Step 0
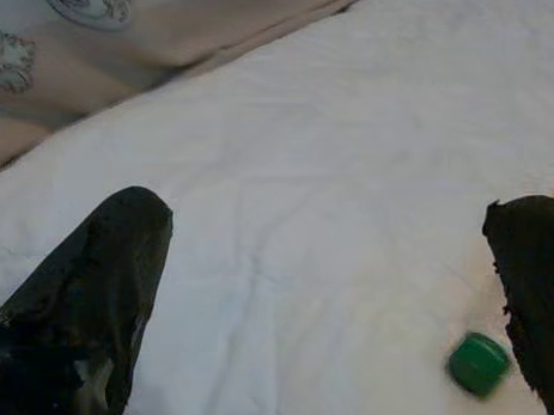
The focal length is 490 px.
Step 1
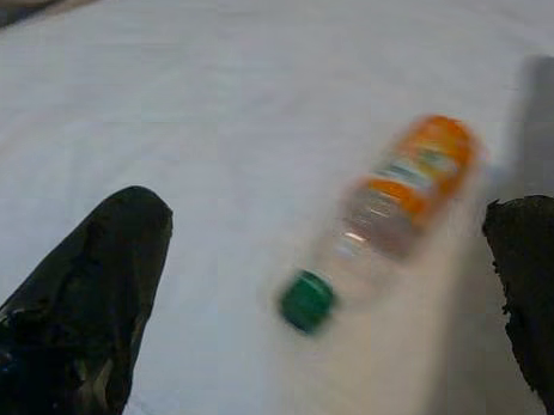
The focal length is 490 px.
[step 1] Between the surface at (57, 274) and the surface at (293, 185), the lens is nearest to the surface at (57, 274).
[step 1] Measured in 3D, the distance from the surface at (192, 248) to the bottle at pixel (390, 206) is 0.128m.
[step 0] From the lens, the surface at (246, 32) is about 0.610m away.
